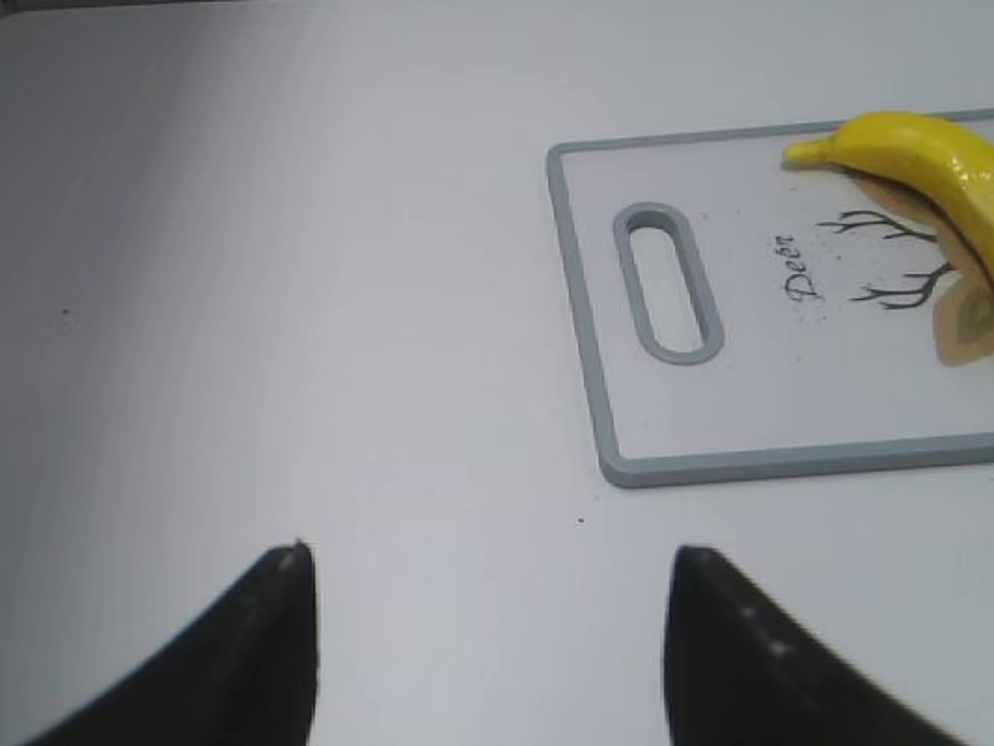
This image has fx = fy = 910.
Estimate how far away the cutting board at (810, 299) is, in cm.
43.8
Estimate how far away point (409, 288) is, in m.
0.470
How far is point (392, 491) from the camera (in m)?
0.393
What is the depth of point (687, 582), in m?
0.107
